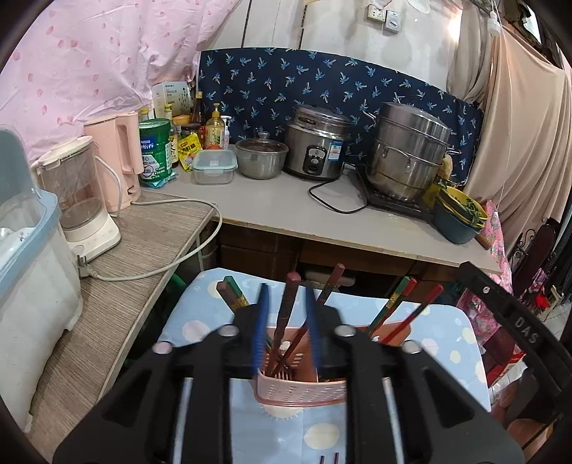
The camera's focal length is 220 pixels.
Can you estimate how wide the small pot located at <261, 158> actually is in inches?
6.7
